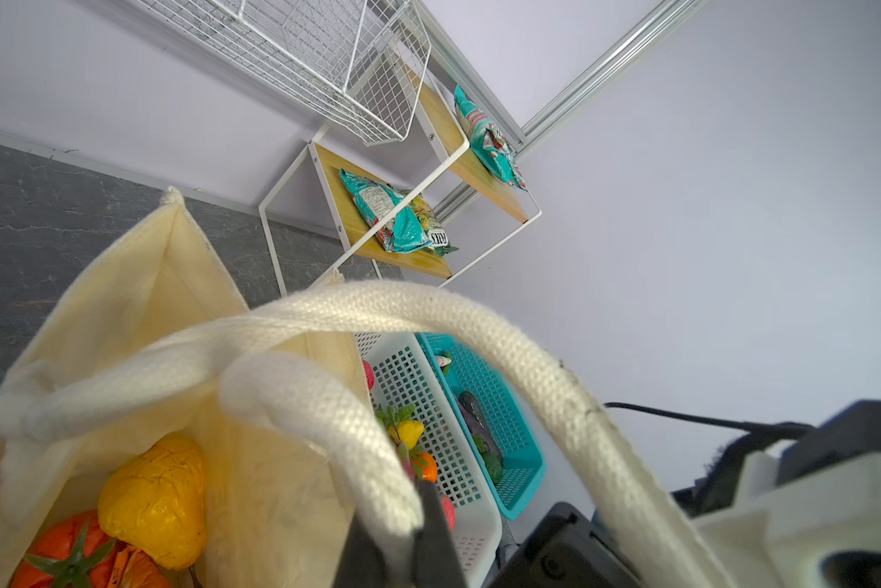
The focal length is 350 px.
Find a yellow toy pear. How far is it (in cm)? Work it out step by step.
Location: (152, 501)
Opposite edges: (118, 469), (206, 519)
Size in pixels = √((206 − 118)² + (519 − 469)²) = 101 px
Physical size ≈ 6.7 cm
Depth = focal length × physical size / size in pixels = 350 × 6.7 / 101 = 23.2 cm
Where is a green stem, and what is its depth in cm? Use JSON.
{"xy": [64, 566], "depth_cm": 21.9}
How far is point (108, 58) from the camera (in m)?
0.394
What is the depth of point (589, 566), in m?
0.117
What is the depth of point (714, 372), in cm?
59.7
